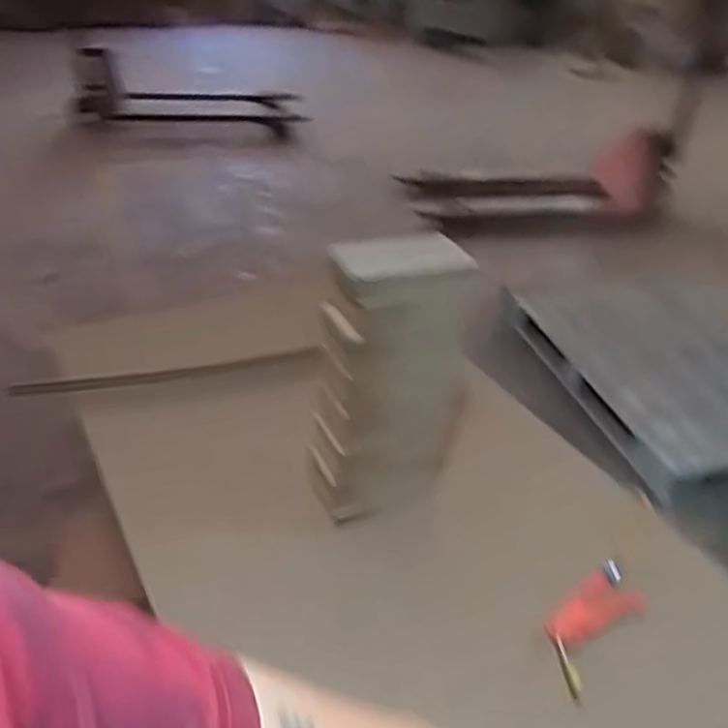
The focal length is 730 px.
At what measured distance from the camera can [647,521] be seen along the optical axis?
1085 mm

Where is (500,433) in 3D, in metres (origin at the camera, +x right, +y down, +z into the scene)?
(0.191, 0.097, 1.027)

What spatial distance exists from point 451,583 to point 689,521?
51.55 inches

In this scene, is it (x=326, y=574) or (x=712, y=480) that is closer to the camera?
(x=326, y=574)

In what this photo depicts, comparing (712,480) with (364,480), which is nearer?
(364,480)

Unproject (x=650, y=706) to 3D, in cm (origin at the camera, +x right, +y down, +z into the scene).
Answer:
(42.7, 51.1, 109.1)

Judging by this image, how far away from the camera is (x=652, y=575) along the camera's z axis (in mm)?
1090

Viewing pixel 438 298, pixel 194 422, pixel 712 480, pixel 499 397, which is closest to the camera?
pixel 438 298

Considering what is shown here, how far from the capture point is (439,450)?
3.403 ft

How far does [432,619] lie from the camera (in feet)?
3.438

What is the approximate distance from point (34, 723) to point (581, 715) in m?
1.096

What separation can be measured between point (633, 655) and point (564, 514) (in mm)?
241

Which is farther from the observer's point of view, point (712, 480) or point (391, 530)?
point (712, 480)

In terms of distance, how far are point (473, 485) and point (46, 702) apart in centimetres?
88.0

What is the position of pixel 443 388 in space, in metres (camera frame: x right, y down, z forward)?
(0.108, 0.034, 0.992)

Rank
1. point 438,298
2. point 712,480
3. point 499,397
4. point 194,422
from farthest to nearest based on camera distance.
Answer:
point 712,480 → point 194,422 → point 499,397 → point 438,298

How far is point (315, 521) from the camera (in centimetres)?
109.0

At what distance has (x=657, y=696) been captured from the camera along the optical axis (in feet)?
3.576

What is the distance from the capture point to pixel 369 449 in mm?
1045

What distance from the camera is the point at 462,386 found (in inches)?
39.05

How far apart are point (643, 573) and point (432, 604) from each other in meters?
0.323

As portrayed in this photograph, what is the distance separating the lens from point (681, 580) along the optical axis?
42.70 inches

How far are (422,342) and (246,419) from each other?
0.543m
